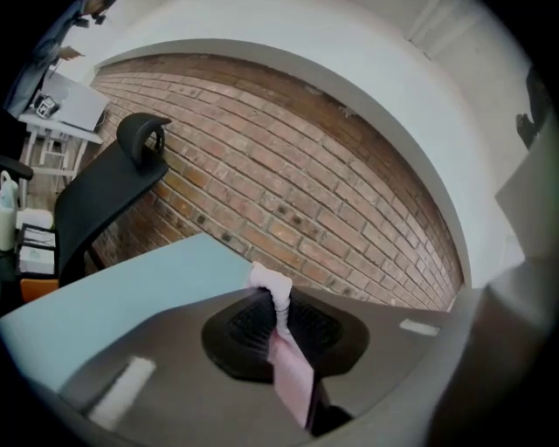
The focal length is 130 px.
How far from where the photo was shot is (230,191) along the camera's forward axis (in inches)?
16.33

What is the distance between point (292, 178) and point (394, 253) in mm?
541

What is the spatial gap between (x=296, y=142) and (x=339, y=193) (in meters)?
0.228

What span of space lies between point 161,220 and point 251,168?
0.402 meters

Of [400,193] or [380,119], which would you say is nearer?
[380,119]

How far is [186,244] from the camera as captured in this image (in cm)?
30.2

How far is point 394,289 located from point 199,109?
1173 millimetres

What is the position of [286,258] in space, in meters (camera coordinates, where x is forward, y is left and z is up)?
(0.441, -0.026, -0.128)

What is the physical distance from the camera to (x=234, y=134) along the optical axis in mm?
398

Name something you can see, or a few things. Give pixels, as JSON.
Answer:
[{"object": "pink shirt", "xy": [290, 371]}]

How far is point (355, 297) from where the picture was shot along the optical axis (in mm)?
470

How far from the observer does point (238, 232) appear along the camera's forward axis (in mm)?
428

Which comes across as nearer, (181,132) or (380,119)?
(380,119)

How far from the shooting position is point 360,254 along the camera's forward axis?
45.3 cm

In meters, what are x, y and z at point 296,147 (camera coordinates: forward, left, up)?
(0.411, -0.059, 0.250)

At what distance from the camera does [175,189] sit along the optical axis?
0.404m

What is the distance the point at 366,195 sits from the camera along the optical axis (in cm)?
43.4
